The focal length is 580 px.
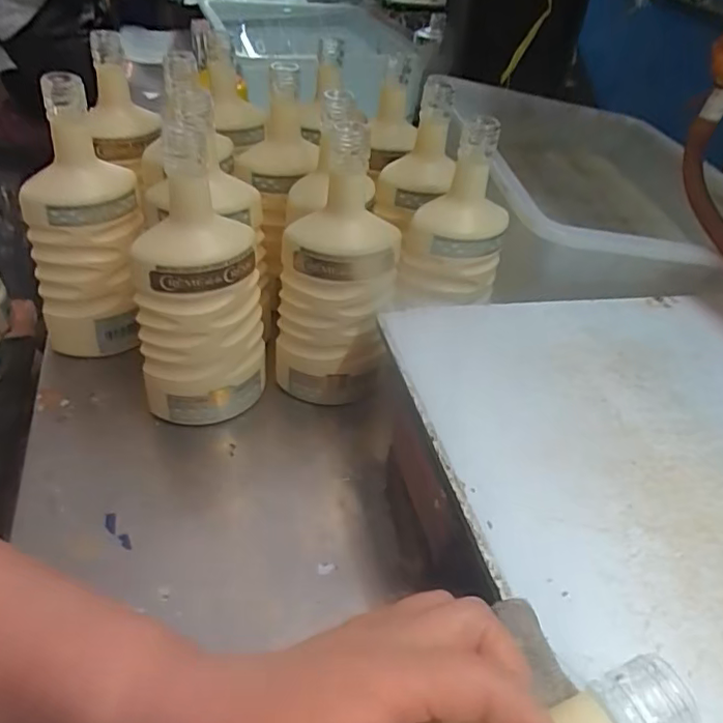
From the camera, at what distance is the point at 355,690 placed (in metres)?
0.197

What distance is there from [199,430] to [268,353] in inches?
4.89

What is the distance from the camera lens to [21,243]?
122.2 centimetres

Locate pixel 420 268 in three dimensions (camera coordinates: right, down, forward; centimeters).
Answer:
(5.5, -8.6, 53.7)

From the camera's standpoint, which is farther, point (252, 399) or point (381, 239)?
point (252, 399)

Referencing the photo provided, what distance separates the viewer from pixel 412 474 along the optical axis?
44.7 centimetres

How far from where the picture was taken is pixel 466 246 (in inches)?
20.47

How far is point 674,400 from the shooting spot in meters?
0.445

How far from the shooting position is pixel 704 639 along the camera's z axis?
0.299 metres

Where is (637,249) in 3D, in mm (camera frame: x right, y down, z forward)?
(254, -103, 530)

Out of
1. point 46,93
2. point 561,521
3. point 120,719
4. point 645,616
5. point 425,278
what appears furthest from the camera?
point 425,278

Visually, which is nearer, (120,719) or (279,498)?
(120,719)

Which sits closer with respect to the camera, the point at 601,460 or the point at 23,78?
the point at 601,460

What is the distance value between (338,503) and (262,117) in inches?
16.78

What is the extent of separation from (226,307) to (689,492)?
1.180ft

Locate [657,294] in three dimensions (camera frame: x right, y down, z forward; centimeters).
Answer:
(30.4, -6.9, 59.3)

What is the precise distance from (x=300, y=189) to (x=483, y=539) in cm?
37.7

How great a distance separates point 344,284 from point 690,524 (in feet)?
0.989

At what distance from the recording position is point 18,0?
1.093 metres

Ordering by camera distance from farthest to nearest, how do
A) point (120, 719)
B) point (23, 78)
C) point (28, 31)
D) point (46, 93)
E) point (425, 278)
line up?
point (23, 78) > point (28, 31) > point (425, 278) > point (46, 93) > point (120, 719)

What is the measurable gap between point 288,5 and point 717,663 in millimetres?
1158

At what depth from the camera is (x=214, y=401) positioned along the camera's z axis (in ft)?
1.696

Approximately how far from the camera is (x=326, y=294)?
489mm
